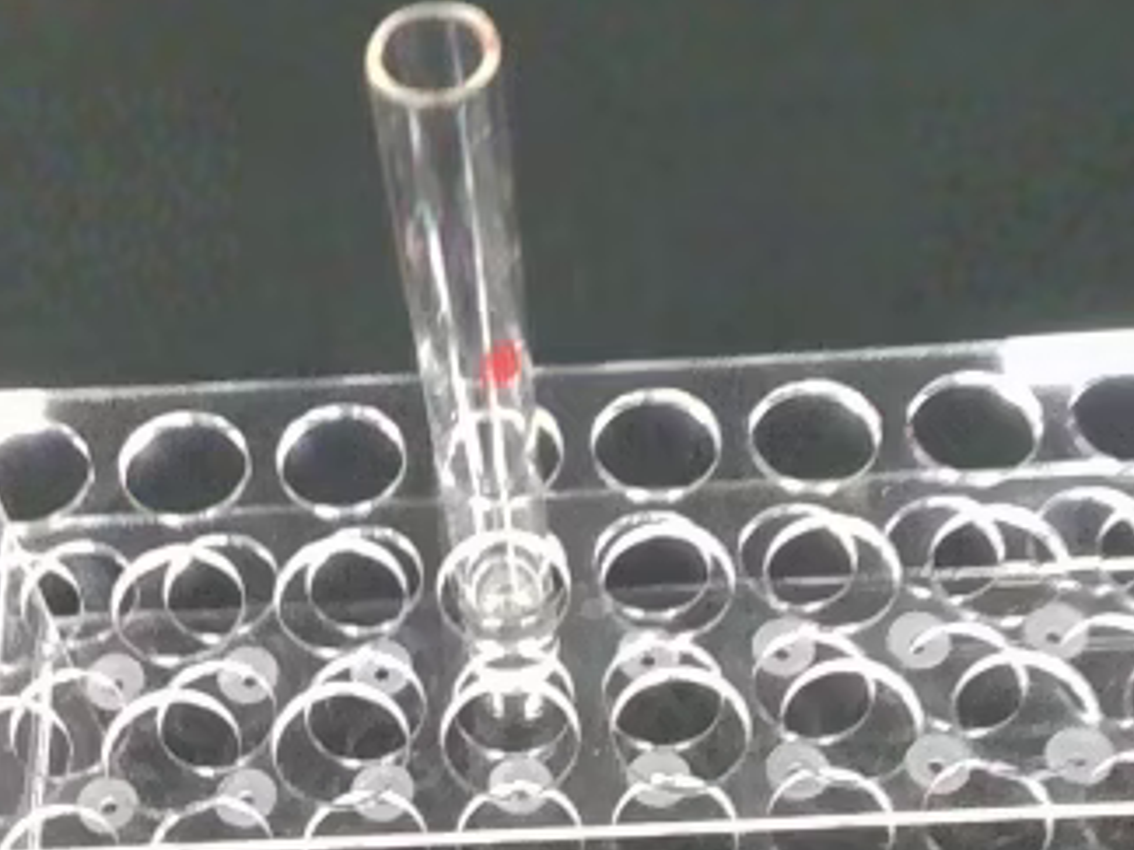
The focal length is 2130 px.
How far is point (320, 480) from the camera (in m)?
0.334
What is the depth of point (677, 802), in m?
0.317
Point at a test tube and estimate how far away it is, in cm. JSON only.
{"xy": [439, 54], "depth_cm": 25.6}
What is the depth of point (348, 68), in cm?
46.0
